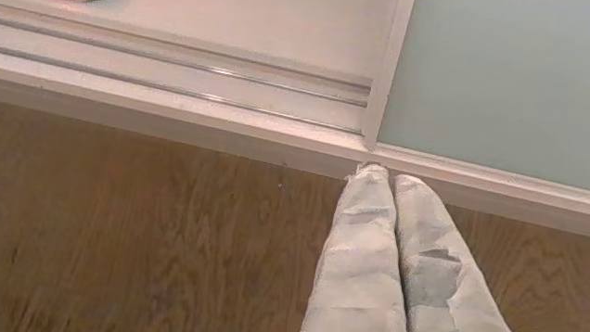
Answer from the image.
the surface at (113, 221) range from camera	72 centimeters
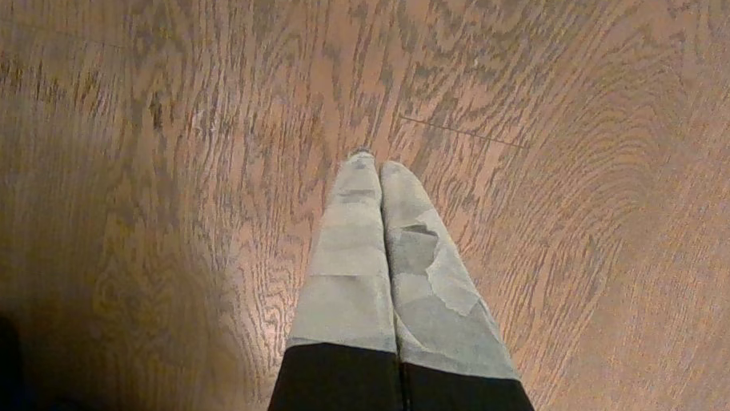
the surface at (463, 22) range from camera	45 centimeters
